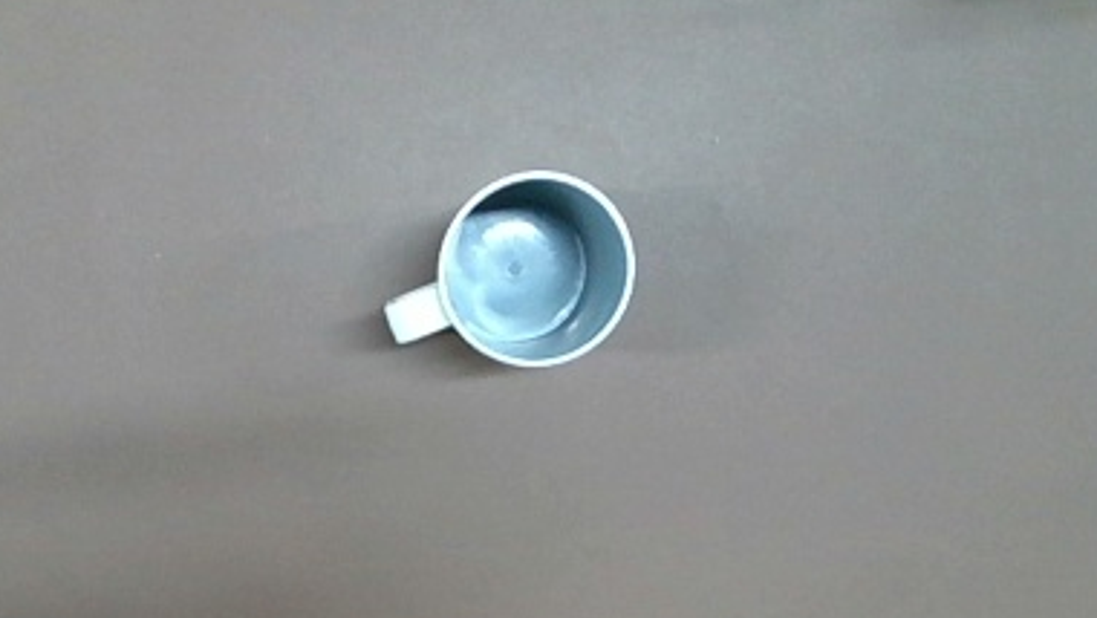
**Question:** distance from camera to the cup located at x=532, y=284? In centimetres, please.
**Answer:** ~56.0 cm

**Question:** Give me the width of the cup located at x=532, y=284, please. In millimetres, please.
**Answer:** ~95 mm

